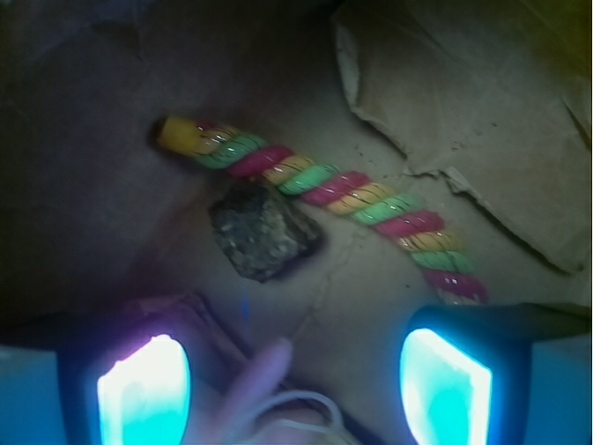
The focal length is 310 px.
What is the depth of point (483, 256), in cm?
12.6
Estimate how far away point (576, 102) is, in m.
0.124
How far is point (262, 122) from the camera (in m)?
0.135
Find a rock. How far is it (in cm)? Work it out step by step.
Location: (262, 232)
Endpoints: (229, 259), (290, 202)
Span in pixels = √((290 - 229)² + (259 - 202)²) = 83 px
True span ≈ 3.0 cm
Distance from the camera = focal length · true span / span in pixels = 310 · 3.0 / 83 = 11.2 cm
